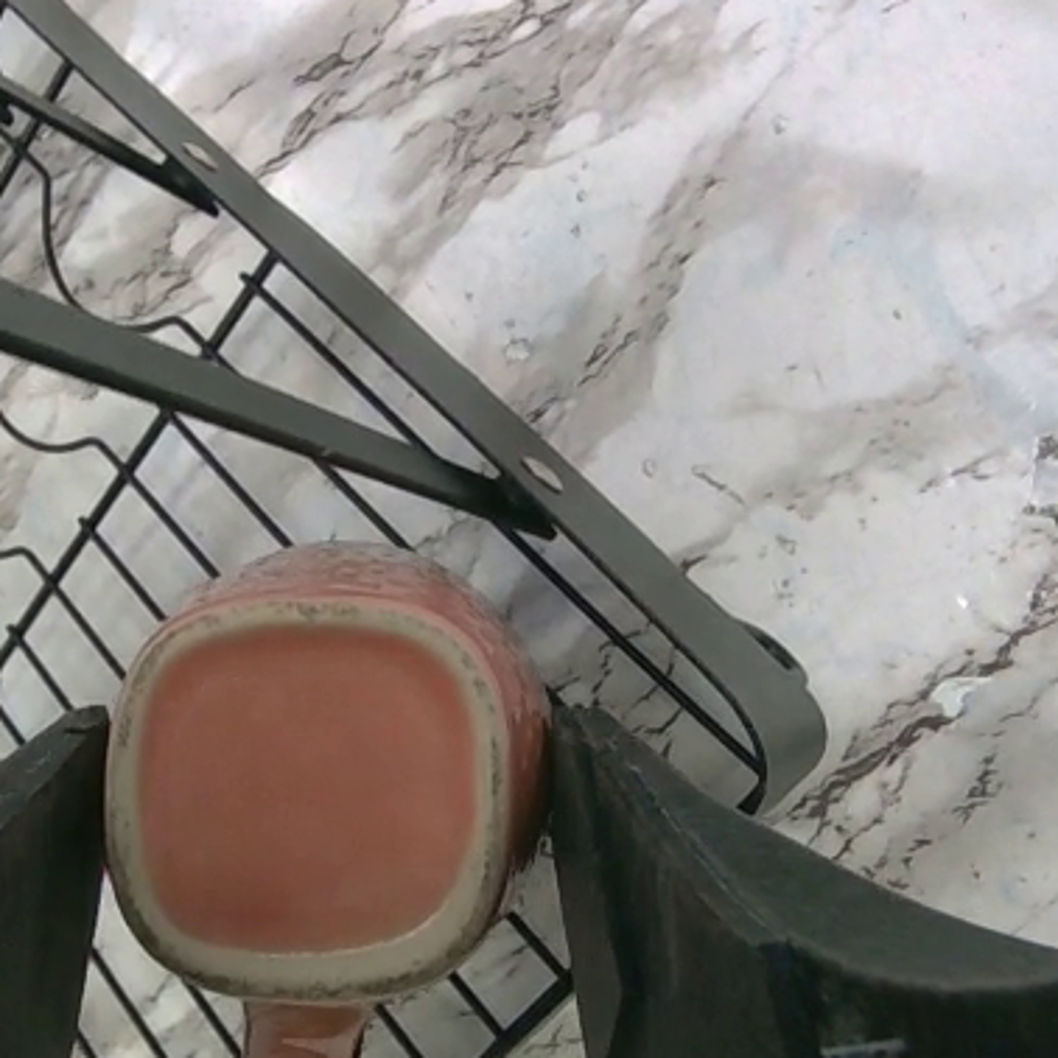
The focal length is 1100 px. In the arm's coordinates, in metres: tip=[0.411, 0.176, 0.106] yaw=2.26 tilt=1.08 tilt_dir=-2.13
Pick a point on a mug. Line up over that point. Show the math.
Mug: pixel (323, 785)
Spot straight below the gripper: (349, 742)
Offset right in the picture ≈ 0.010 m (as if seen from straight overhead; perspective puts the point's pixel left of the landing spot)
Offset up in the picture ≈ -0.005 m
Picture right, in the arm's axes = (cos(yaw), sin(yaw)) = (cos(2.26), sin(2.26)) = (-0.636, 0.772)
Picture up, in the arm's axes = (-sin(yaw), cos(yaw)) = (-0.772, -0.636)
Move = offset right · picture right + offset up · picture up = 0.010 · (-0.636, 0.772) + (-0.005) · (-0.772, -0.636) = (-0.003, 0.011) m
New position = tip + move = (0.411, 0.176) + (-0.003, 0.011) = (0.408, 0.187) m
Length of the move = √((-0.003)² + 0.011²) = 0.011 m
Already lined up (within 0.02 m)? 0.011 < 0.02, so yes
